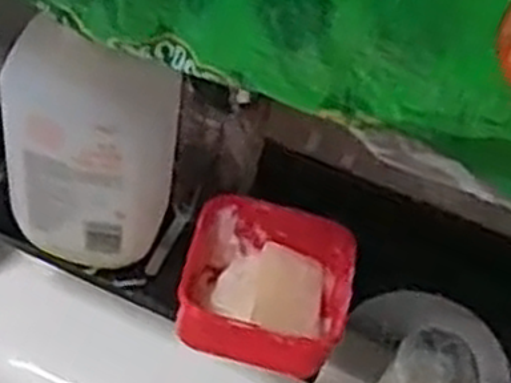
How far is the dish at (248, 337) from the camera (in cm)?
53.6
